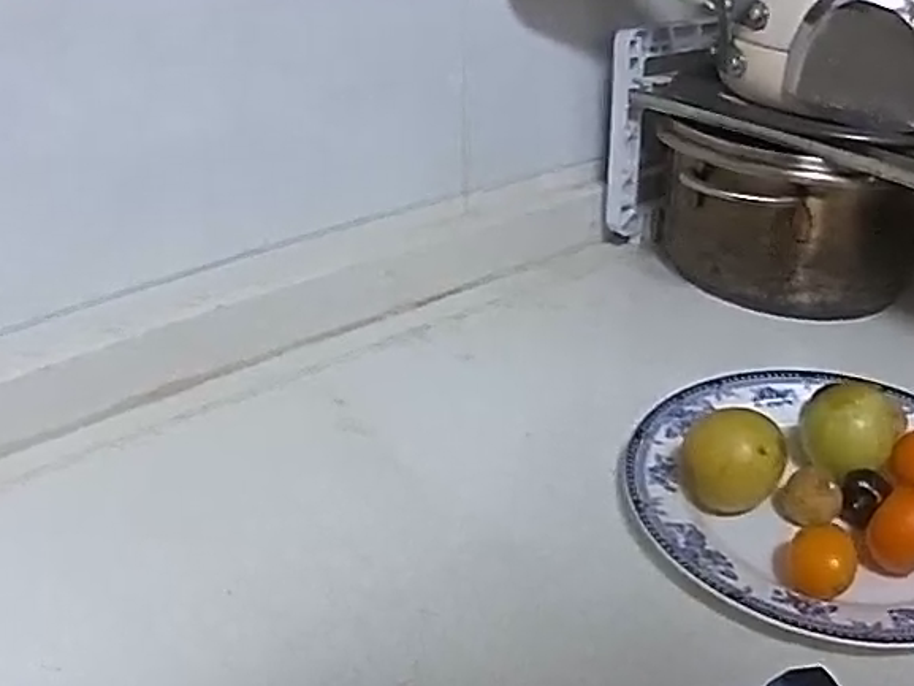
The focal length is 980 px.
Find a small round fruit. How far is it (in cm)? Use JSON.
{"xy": [735, 447], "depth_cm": 40.6}
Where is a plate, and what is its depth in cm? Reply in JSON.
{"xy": [726, 555], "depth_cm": 39.6}
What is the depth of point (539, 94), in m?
0.644
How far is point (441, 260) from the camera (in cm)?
63.2
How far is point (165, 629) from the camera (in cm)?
38.6
